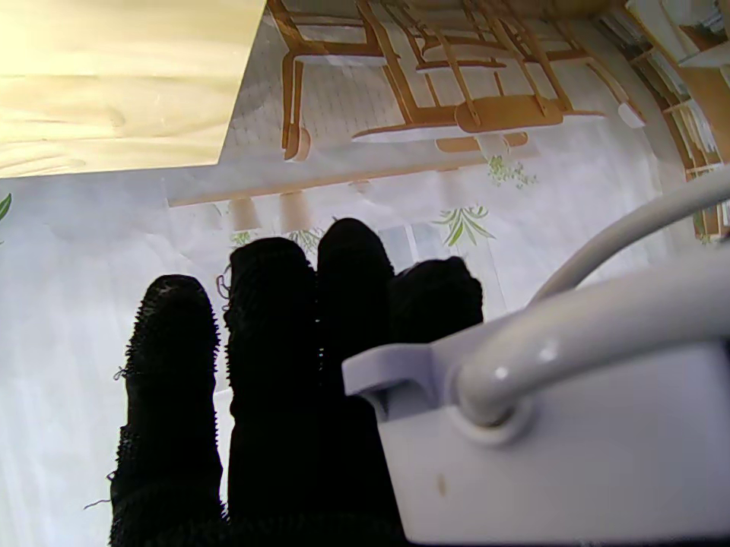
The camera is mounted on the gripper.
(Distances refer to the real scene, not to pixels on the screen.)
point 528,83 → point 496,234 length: 27 cm.
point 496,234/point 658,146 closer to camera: Point 496,234.
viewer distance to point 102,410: 43 cm.
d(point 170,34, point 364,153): 40 cm.
